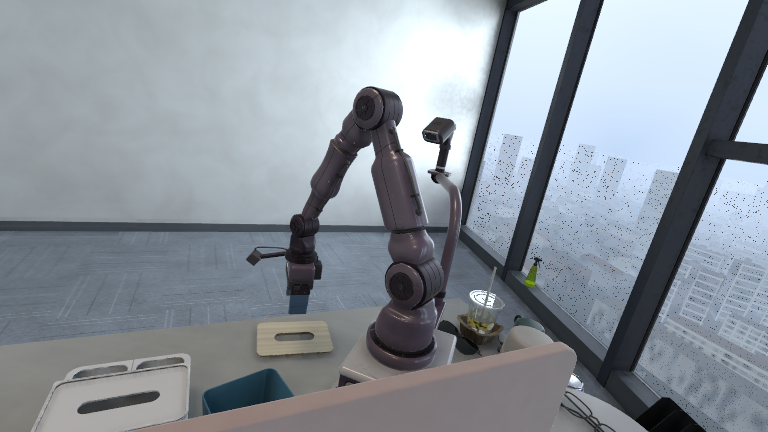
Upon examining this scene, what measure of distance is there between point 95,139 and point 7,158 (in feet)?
1.806

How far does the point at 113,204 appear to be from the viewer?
116.24 inches

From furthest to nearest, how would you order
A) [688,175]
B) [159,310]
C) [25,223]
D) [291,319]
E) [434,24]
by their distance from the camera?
[434,24], [25,223], [159,310], [688,175], [291,319]

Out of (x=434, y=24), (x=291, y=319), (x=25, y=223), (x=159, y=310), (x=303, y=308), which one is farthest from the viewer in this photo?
(x=434, y=24)

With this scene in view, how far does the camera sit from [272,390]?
67.9cm

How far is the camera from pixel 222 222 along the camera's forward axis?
337.6 centimetres

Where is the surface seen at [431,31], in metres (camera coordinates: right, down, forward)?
(0.487, -1.893, 3.665)

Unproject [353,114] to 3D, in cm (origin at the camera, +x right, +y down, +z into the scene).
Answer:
(-5.2, -17.4, 61.4)

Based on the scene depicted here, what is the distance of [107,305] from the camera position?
81.62 inches

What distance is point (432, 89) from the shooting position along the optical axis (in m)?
3.883

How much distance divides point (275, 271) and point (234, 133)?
1.312 m

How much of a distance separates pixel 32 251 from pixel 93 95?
1.197 meters

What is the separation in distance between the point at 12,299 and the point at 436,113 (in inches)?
145.68

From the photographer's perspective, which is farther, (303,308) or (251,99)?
(251,99)

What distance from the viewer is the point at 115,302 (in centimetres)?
211.2

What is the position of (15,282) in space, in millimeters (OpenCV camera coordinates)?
(-2198, 397, 2131)

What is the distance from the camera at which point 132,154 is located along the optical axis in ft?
9.510

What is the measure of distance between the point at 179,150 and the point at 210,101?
0.493 m

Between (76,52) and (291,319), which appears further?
(76,52)

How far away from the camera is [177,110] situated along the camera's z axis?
2935 millimetres

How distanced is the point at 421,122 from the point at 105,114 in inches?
111.74

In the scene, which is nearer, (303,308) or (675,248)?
(303,308)

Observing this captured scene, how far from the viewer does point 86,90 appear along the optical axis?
265.0cm
